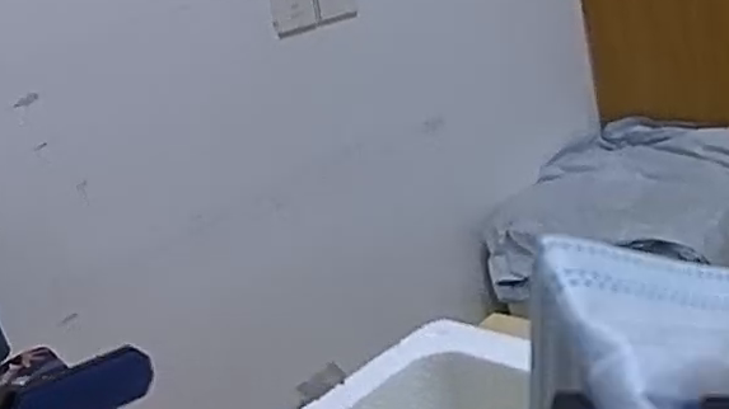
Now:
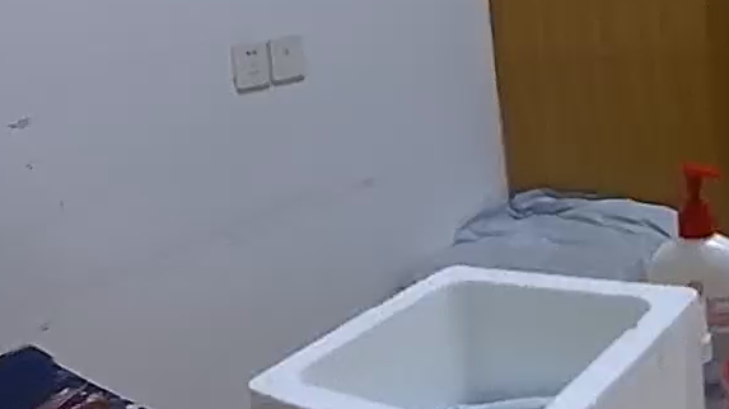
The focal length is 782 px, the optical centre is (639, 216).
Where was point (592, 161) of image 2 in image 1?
[688, 87]
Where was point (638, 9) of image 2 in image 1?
out of view
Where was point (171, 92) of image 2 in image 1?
[199, 45]
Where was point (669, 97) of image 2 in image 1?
out of view
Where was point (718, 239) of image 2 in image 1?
out of view
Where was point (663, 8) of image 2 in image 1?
out of view
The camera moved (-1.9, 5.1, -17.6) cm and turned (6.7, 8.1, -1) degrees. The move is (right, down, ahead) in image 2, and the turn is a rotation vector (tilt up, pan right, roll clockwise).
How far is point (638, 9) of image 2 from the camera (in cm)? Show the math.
Same point in image 1: out of view, so can't triangulate
Depth ~ 181.3 cm
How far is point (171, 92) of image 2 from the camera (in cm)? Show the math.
Same point in image 1: (199, 45)
Lens distortion: too large to triangulate
Depth ~ 111.9 cm
